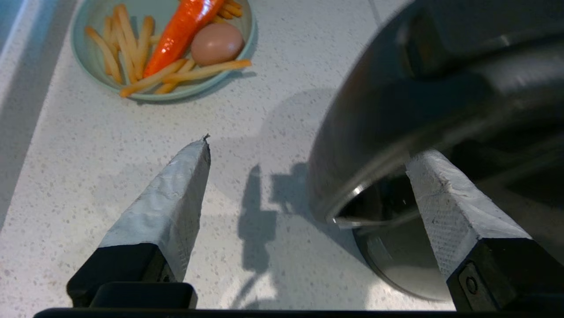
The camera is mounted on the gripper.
Is there a speckled counter in view?
Yes
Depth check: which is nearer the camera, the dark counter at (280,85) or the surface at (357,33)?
No dark counter visible
